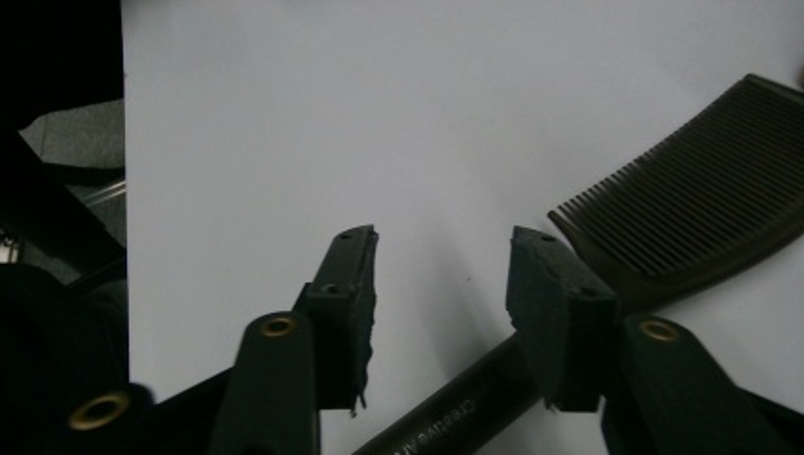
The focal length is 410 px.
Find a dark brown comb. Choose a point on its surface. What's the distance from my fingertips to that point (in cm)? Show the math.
Where the fingertips would meet: at (434, 251), depth ≈ 11.2 cm
Dark brown comb: at (696, 211), depth ≈ 13.6 cm
Forward = object depth - fingertip depth = 13.6 - 11.2 = 2.4 cm
Right of the fingertips ≈ 8.9 cm
Down from the fingertips ≈ -1.2 cm
Distance = √(forward² + right² + down²) = √(2.4² + 8.9² + (-1.2)²) = 9.3 cm
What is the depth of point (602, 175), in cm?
15.5
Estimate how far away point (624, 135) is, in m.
0.161
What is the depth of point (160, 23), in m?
0.275
